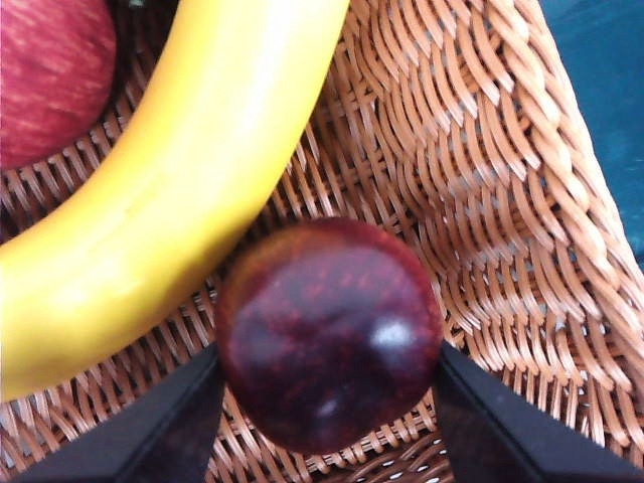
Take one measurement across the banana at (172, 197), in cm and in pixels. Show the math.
True size ~ 4.0 cm
Edge pixels: (110, 152), (235, 243)
Size in pixels = sqrt((235 - 110)**2 + (243 - 152)**2) = 155 px
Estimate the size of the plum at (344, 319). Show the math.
True size ~ 5.3 cm
Edge pixels: (227, 386), (426, 274)
Size in pixels = sqrt((426 - 227)**2 + (386 - 274)**2) = 228 px
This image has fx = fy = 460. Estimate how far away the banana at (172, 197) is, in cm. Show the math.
Distance from the camera = focal length * true size / size in pixels = 460 * 4.0 / 155 = 11.9 cm
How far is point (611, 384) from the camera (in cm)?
11.7
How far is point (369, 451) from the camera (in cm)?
16.2
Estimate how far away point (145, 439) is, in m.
0.077
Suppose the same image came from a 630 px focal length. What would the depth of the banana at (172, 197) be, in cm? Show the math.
Distance from the camera = focal length * true size / size in pixels = 630 * 4.0 / 155 = 16.3 cm
